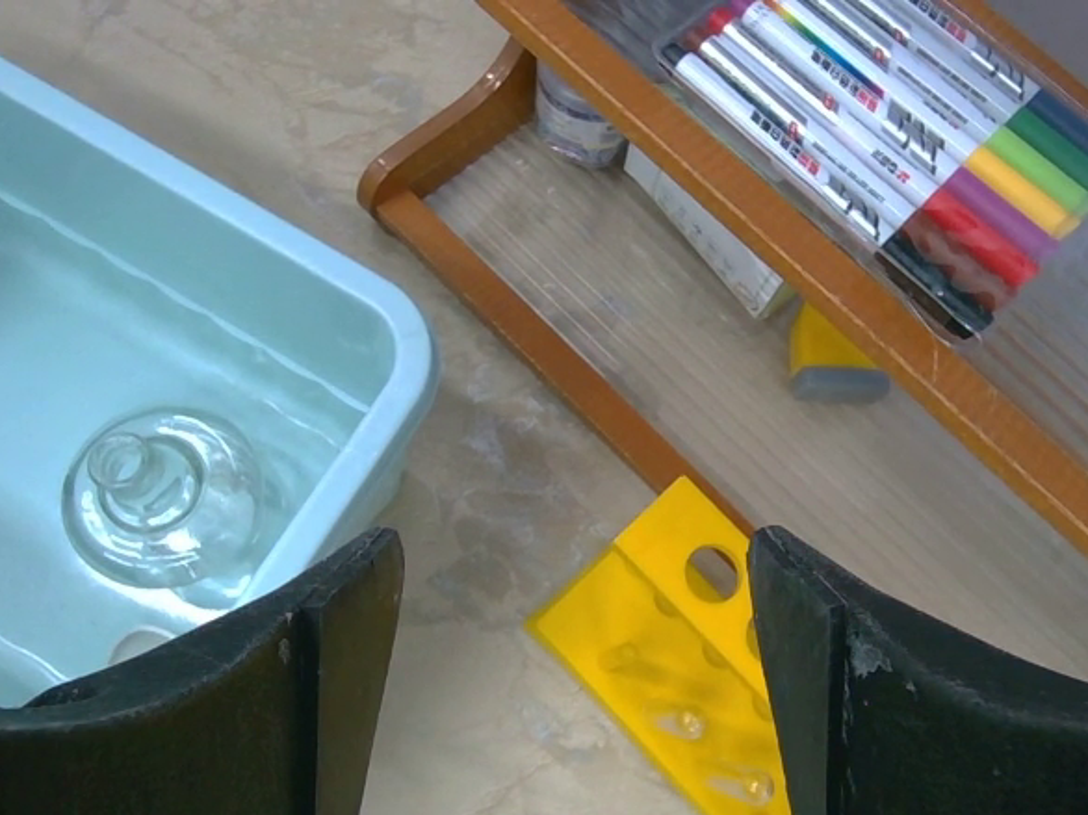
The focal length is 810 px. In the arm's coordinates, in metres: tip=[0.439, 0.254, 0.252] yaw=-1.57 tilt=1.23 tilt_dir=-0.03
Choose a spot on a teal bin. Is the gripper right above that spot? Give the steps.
Teal bin: at (39, 288)
Going straight down, the gripper lands at: (536, 656)
Gap right in the image ≈ -0.251 m
Gap up in the image ≈ 0.173 m
Image right, in the arm's axes = (cos(yaw), sin(yaw)) = (cos(-1.57), sin(-1.57)) = (0.001, -1.000)
Image up, in the arm's axes = (-sin(yaw), cos(yaw)) = (1.000, 0.001)
Move = gap right · image right + gap up · image up = -0.251 · (0.001, -1.000) + 0.173 · (1.000, 0.001) = (0.173, 0.251) m
New position = tip + move = (0.439, 0.254) + (0.173, 0.251) = (0.612, 0.505) m
Length of the move = √(0.173² + 0.251²) = 0.305 m
Lined up (within 0.02 m)? 0.305 ≥ 0.02, so no
